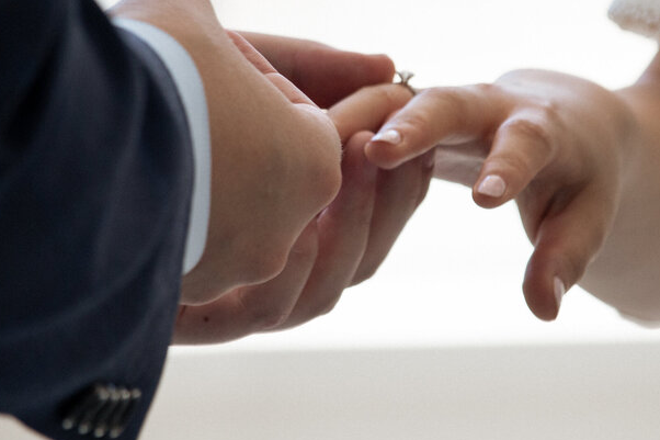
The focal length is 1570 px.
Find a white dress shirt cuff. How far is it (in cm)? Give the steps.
Pixel: (194, 122)
Edge pixels: (157, 27), (202, 254)
Size in the image = sqrt((202 - 157)^2 + (254 - 27)^2) = 231 px
Real size: about 7.1 cm
Distance from the camera = focal length * real size / size in the image = 1570 * 7.1 / 231 = 48.3 cm
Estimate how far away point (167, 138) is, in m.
0.453
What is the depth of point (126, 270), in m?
0.445
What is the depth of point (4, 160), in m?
0.410
